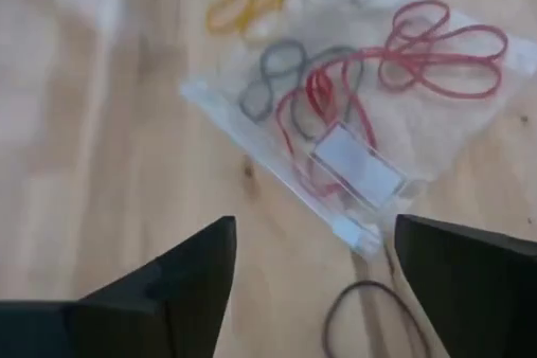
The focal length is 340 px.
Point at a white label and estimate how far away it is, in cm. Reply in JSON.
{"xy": [372, 178], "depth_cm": 18.7}
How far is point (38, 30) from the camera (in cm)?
32.6
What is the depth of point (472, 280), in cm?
6.7
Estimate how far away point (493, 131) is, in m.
0.181
